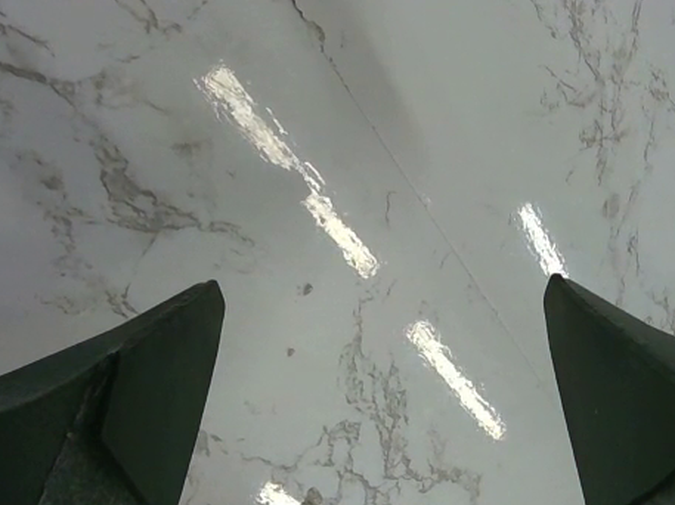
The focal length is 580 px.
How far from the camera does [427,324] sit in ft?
0.757

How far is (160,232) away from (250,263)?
0.098 feet

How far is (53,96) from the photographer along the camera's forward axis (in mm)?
148

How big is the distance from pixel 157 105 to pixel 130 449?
0.094 m

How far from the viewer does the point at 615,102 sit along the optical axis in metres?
0.248

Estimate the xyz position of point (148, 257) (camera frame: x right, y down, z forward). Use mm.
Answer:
(-54, 1, 171)

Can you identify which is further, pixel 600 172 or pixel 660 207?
pixel 660 207

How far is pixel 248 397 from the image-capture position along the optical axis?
7.90 inches

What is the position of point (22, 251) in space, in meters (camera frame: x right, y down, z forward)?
(-0.080, 0.000, 0.155)

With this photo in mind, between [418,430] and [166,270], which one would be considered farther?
[418,430]

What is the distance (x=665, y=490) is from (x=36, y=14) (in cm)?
16.3

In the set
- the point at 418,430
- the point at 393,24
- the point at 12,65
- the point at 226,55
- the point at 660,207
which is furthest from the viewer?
the point at 660,207

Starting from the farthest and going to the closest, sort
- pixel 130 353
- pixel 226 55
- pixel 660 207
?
pixel 660 207 > pixel 226 55 > pixel 130 353

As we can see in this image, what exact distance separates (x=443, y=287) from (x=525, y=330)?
0.058 metres

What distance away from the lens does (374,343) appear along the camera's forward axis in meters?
0.220

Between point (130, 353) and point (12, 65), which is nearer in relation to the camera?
point (130, 353)

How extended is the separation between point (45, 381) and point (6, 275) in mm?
80

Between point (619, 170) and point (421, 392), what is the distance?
0.140 m

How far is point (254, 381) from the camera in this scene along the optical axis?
200 millimetres

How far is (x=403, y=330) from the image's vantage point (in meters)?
0.225

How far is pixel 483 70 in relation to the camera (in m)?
0.208

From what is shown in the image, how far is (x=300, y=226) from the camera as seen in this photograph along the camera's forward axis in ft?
0.627

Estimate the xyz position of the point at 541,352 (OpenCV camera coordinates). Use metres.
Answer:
(0.097, 0.048, 0.272)
